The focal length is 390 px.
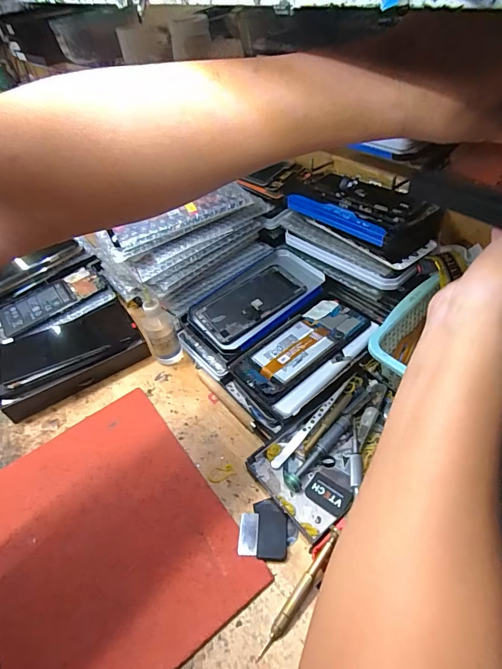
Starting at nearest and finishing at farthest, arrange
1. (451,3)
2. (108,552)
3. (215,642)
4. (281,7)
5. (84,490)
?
(451,3) → (281,7) → (215,642) → (108,552) → (84,490)

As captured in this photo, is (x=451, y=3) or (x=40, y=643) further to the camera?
(x=40, y=643)

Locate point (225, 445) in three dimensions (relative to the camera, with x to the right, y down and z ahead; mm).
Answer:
(-27, 118, 414)

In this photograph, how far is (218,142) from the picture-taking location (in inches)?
8.98

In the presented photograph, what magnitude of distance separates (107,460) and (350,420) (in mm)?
256

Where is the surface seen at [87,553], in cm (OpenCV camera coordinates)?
(-14.6, 19.4, 34.7)

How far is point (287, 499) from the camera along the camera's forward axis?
0.37 metres

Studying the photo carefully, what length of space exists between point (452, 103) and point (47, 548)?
46.4 cm

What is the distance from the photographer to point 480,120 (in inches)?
9.68

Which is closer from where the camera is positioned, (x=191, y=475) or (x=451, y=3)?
(x=451, y=3)

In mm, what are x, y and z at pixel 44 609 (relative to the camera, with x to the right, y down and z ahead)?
(-170, 226, 322)

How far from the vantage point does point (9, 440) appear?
0.44 m

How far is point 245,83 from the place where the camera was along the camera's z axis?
0.730 ft

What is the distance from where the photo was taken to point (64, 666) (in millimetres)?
294

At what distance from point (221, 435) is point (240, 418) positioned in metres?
0.03

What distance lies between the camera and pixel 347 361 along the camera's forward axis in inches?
17.14

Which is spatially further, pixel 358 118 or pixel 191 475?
pixel 191 475

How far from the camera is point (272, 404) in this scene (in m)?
0.41

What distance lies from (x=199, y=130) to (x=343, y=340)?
291 millimetres

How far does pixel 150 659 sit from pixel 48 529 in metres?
0.15

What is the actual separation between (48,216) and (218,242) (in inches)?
11.10

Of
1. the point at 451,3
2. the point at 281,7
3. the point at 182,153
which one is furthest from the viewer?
the point at 182,153

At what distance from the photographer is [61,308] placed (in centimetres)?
53.8
